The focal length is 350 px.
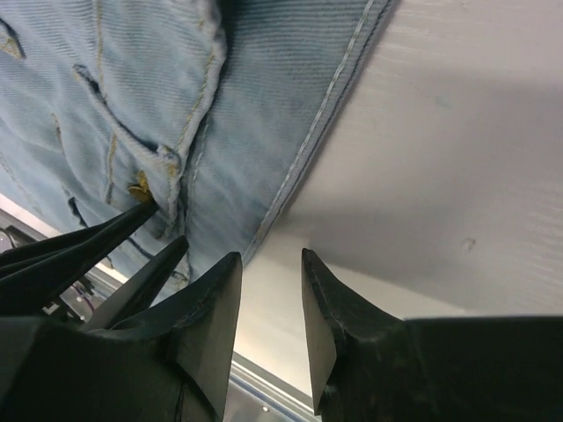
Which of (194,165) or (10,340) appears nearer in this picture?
(10,340)

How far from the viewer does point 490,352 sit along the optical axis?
32mm

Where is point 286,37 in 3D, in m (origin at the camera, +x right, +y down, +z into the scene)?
(0.001, -0.044, 0.087)

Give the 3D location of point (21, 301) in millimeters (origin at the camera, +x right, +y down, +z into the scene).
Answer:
(-96, 32, 126)

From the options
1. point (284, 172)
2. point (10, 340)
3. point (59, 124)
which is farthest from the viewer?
point (59, 124)

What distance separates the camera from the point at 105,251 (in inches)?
6.01

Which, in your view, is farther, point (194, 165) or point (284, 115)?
point (194, 165)

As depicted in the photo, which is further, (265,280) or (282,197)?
(265,280)

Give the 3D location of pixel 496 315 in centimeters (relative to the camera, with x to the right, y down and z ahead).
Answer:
(7.2, 3.4, 11.5)

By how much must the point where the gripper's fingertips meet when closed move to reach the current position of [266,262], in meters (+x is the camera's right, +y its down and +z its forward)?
(-0.003, 0.005, 0.025)

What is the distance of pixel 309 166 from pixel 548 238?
0.07 meters

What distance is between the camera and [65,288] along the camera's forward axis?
0.14 meters

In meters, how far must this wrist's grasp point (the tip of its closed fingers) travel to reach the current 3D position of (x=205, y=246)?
0.05

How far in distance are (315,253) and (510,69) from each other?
8.8cm

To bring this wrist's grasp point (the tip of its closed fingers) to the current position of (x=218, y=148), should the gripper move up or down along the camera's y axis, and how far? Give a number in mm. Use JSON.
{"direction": "up", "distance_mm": 43}

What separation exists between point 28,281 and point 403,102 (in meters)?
0.14

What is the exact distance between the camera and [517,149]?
76mm

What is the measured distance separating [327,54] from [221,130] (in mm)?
48

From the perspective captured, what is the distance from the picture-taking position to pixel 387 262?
125 mm

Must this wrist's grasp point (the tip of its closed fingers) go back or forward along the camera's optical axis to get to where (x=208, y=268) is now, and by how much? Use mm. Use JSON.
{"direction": "forward", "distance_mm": 58}

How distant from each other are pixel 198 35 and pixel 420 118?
6.3 cm

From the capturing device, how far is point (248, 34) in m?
0.09

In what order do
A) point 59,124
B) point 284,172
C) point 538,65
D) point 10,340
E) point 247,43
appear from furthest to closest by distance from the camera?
point 59,124 → point 284,172 → point 247,43 → point 538,65 → point 10,340

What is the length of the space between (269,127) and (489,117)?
60mm

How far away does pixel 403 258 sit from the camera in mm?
119

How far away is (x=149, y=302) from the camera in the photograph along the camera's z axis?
0.16 m

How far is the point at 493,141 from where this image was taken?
0.08 metres
